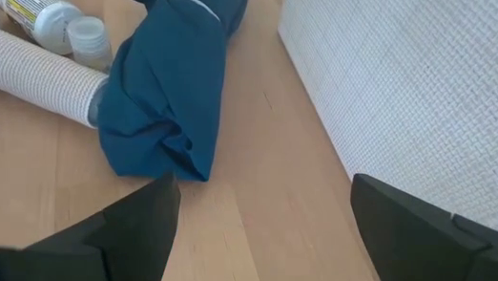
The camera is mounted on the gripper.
What vertical correction in the tool frame aligns the tool tip with the white vial at column 32, row 6 (cm)? A rough figure will do.
A correction of 7cm up.
Is the gripper pointing at the blue cloth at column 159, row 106 tightly enough, meaning within 4.1cm?
nope
Estimate depth: the blue cloth. In cm, please. A rough figure will do.
It's 22cm away.
Does the white vial at column 32, row 6 lie left or right of the jaws?
The answer is left.
Along the gripper's axis, how far is the white vial at column 32, row 6 ahead of the jaws (cm)? A rough figure will do.
Close to 21cm.
